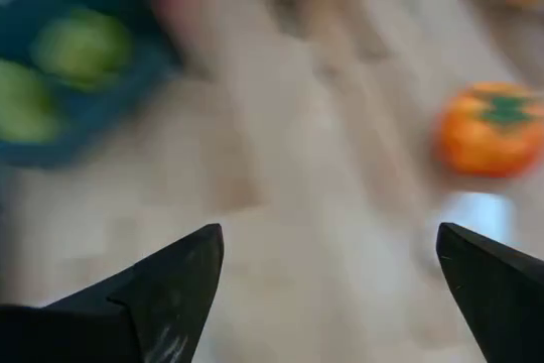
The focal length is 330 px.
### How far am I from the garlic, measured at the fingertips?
6.1 inches

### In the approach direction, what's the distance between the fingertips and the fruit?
5.3 inches

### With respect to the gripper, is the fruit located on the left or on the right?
right

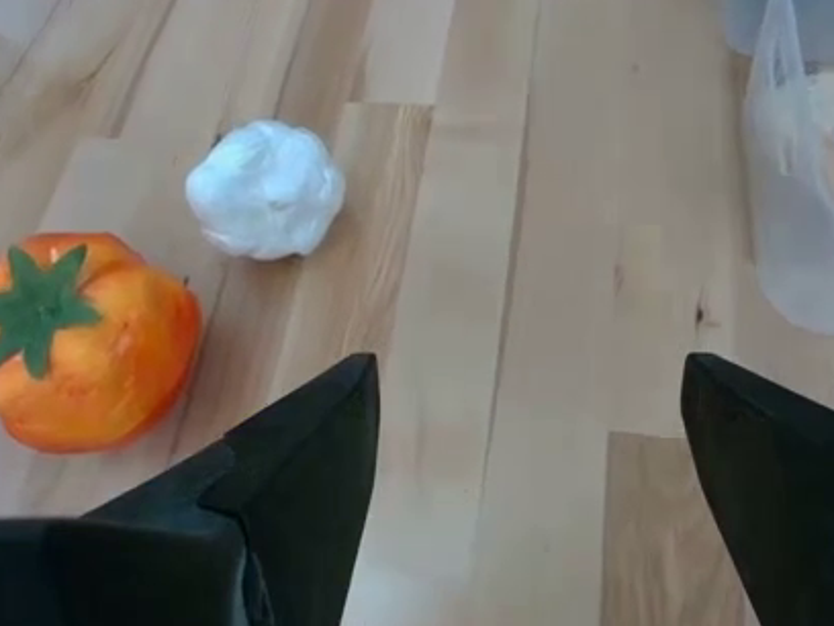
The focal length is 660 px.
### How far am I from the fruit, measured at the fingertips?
6.7 inches

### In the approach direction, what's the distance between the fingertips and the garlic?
5.9 inches

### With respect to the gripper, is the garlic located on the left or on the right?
left

